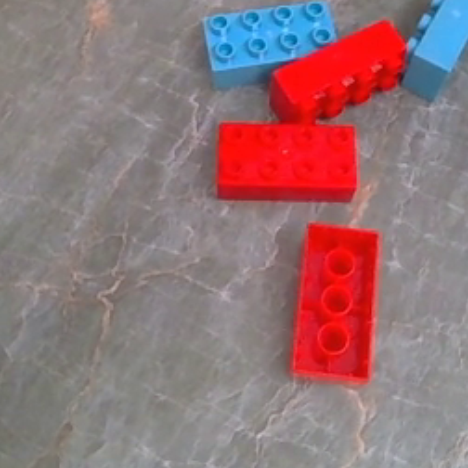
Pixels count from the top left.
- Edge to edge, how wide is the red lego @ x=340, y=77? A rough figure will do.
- Close to 3 centimeters.
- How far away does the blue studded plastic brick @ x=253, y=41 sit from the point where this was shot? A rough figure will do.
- Roughly 36 centimeters.
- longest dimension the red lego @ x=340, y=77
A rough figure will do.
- I'd say 7 centimeters.
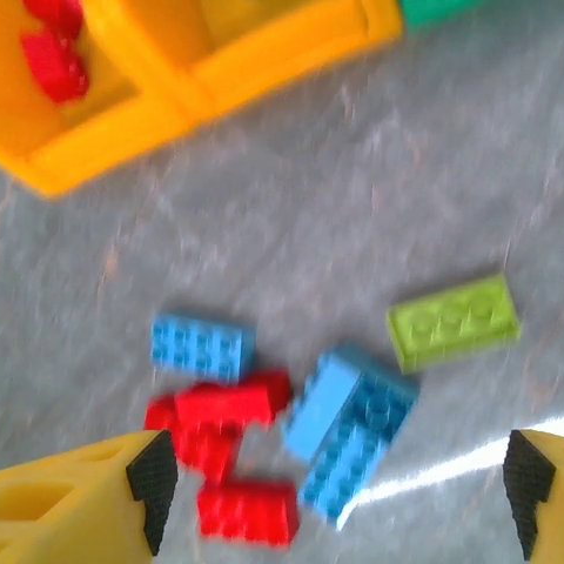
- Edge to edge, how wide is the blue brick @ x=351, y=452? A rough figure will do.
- Close to 3 centimeters.
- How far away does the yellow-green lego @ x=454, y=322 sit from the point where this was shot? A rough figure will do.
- Roughly 24 centimeters.
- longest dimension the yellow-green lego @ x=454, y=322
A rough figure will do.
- I'd say 6 centimeters.
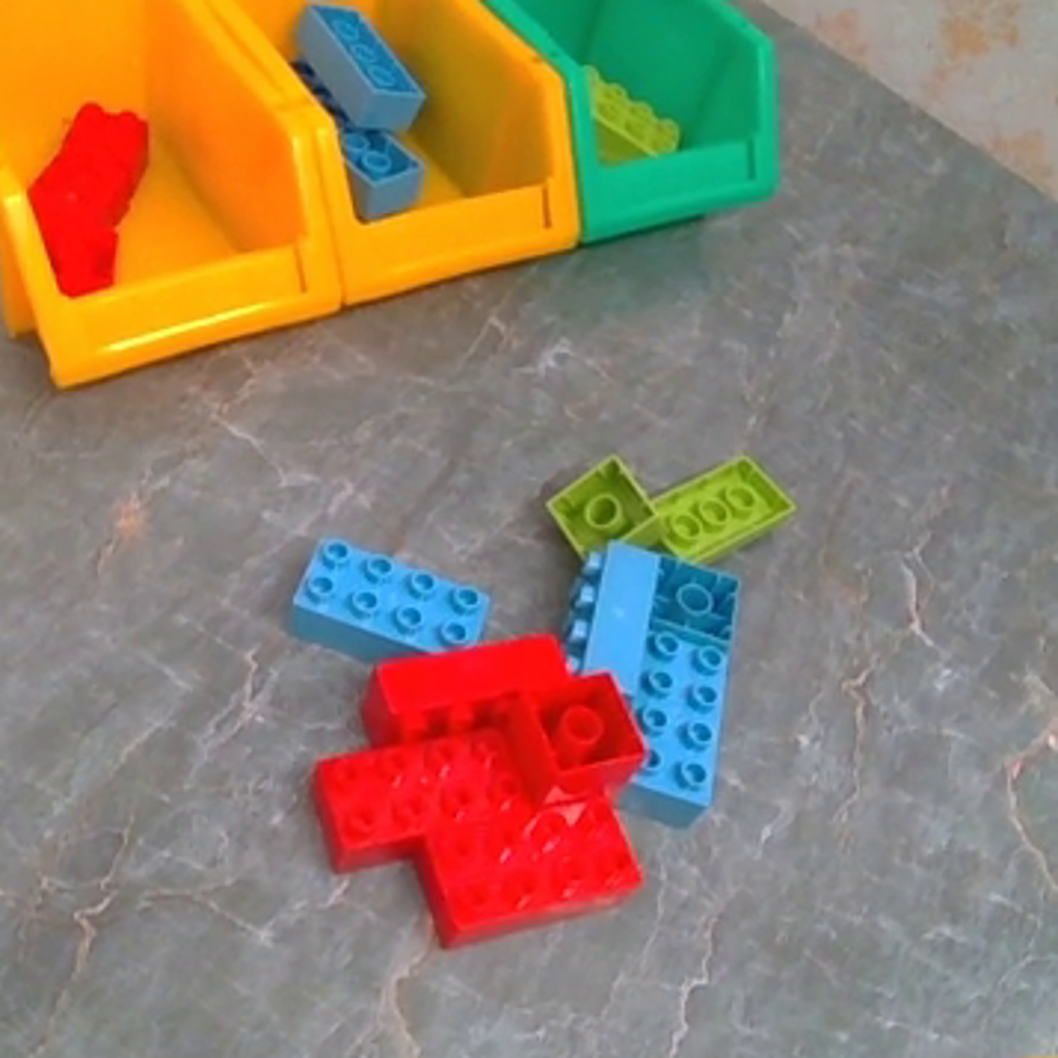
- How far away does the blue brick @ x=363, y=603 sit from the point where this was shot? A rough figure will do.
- Roughly 40 centimeters.
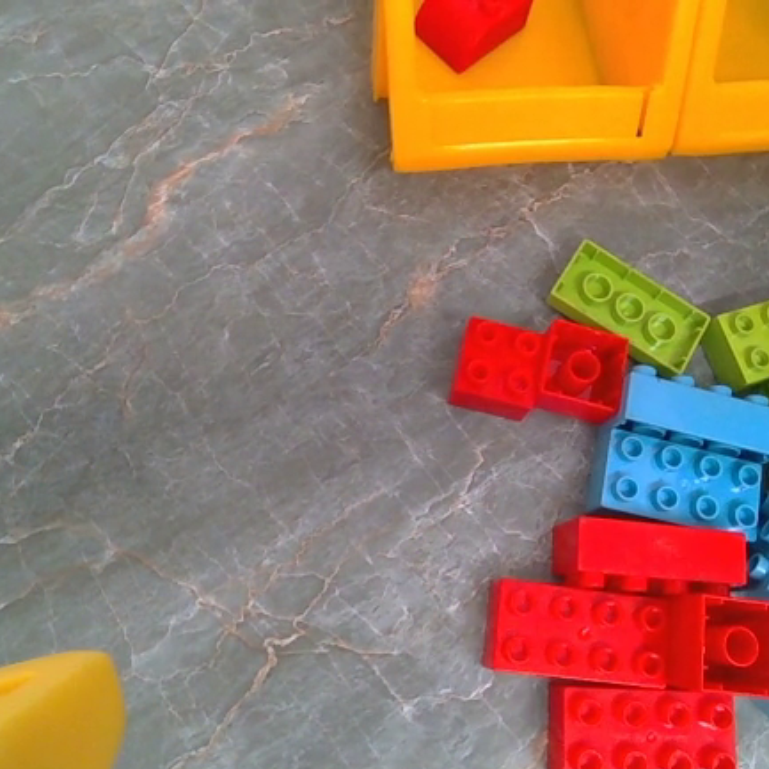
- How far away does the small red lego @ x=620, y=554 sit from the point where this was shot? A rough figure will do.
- Roughly 24 centimeters.
